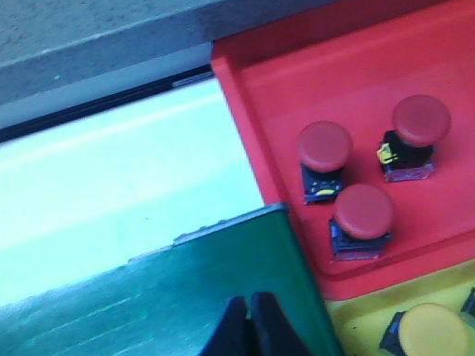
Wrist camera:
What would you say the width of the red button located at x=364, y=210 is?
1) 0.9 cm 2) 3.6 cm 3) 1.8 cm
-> 2)
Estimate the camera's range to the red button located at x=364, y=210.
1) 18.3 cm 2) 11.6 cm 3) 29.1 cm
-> 3)
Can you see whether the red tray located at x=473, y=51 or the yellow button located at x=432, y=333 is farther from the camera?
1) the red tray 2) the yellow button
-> 1)
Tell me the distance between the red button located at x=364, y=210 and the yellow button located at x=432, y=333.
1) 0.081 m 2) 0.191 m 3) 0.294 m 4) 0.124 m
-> 1)
